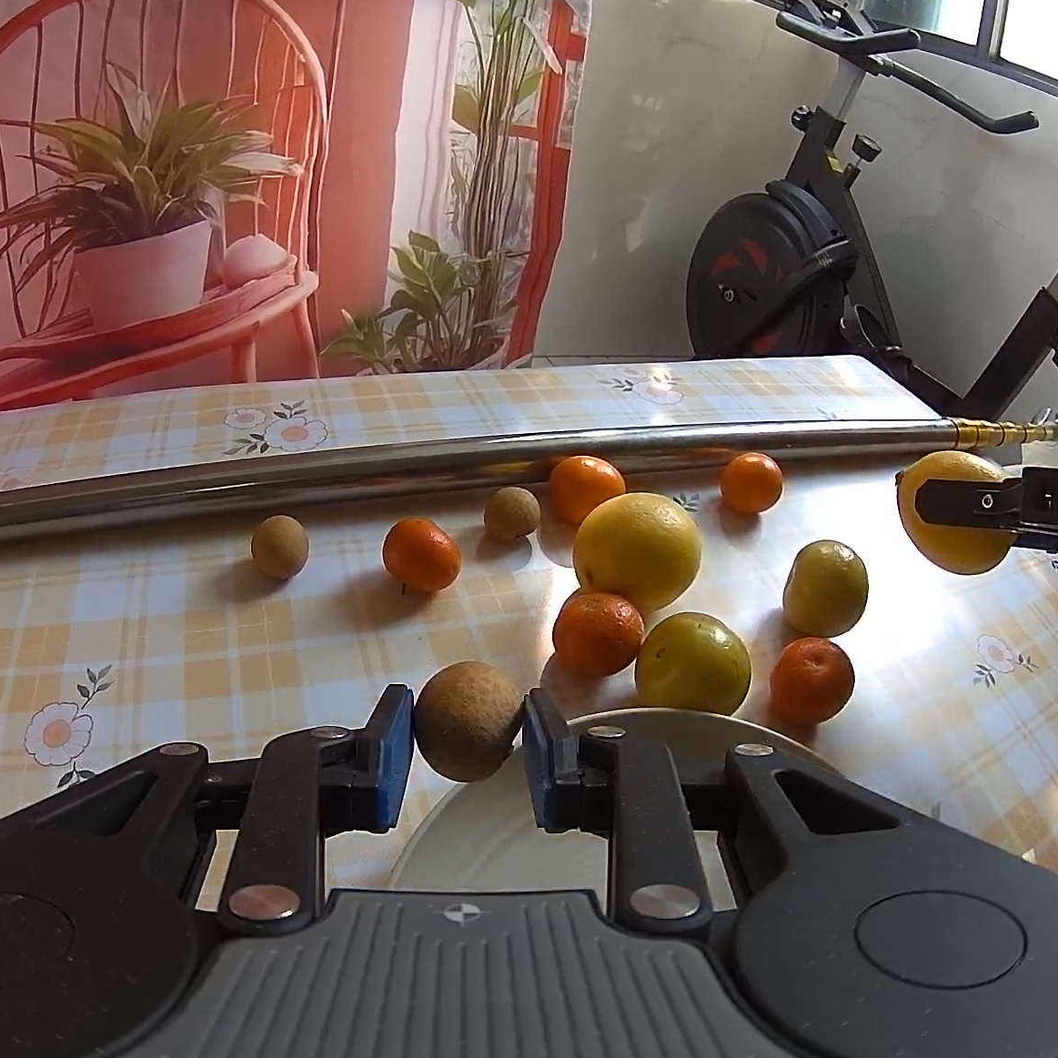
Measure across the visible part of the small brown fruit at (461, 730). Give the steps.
Physical span: about 2.6 cm
Endpoints: (444, 777), (487, 664)
Apparent span = sqrt((487 - 444)^2 + (777 - 664)^2) = 121 px
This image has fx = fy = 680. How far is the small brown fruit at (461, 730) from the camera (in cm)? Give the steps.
Depth = focal length * physical span / apparent span = 680 * 2.6 / 121 = 14.6 cm
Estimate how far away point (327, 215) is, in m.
0.686
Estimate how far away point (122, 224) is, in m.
0.494
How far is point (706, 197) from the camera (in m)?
1.408
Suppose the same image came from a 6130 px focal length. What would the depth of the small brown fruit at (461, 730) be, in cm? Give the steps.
Depth = focal length * physical span / apparent span = 6130 * 2.6 / 121 = 131.7 cm
